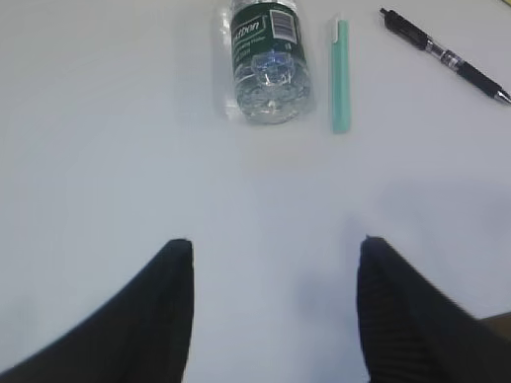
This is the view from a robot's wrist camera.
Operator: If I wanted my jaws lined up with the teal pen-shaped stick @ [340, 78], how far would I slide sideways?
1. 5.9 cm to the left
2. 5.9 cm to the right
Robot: 2. 5.9 cm to the right
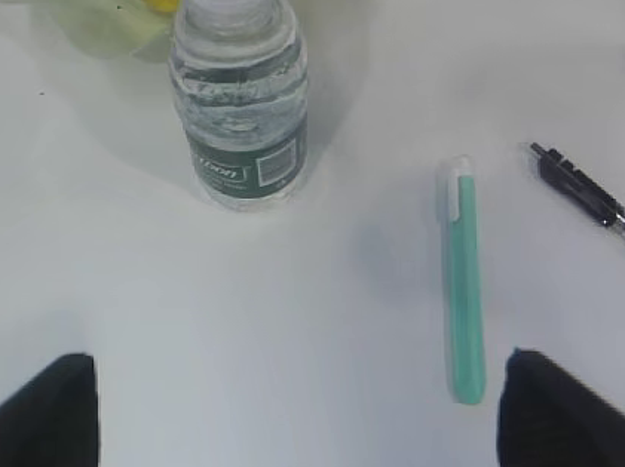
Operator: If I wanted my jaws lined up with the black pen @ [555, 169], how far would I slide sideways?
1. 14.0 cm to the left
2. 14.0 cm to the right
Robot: 2. 14.0 cm to the right
